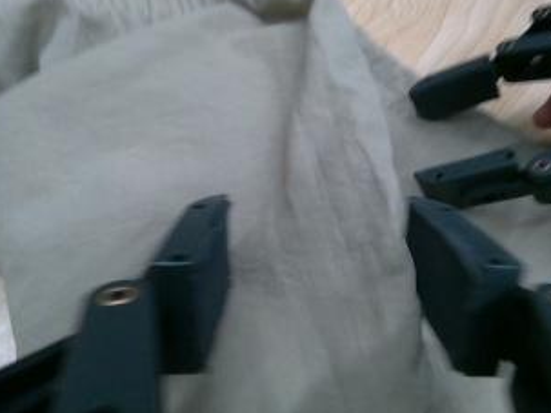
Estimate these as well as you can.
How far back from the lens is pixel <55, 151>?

17.0 centimeters

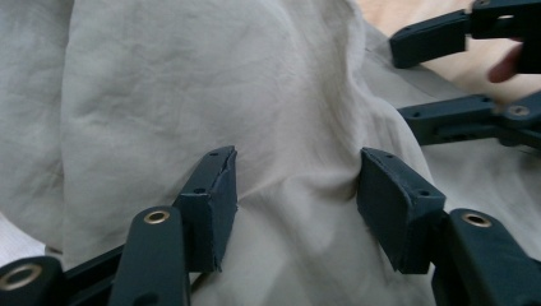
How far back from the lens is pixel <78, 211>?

9.4 centimeters

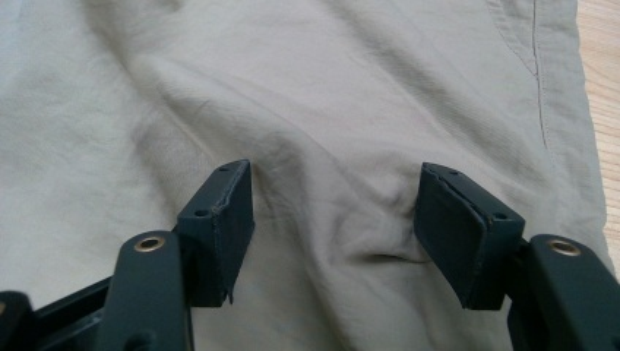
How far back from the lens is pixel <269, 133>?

11.1 centimeters

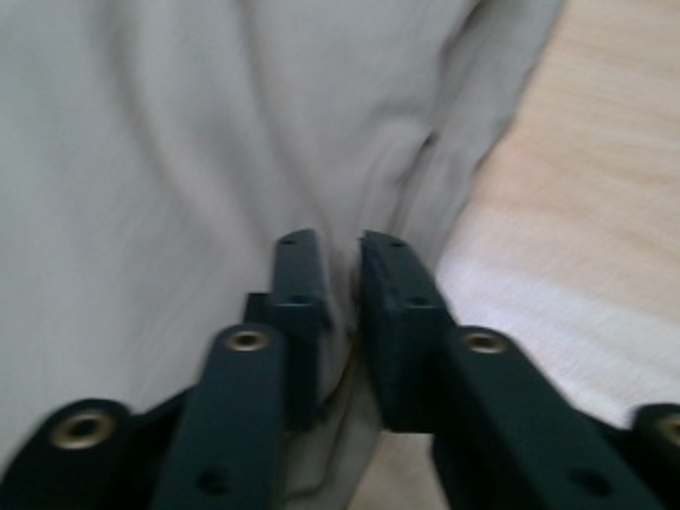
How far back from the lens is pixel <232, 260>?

11.4 centimeters

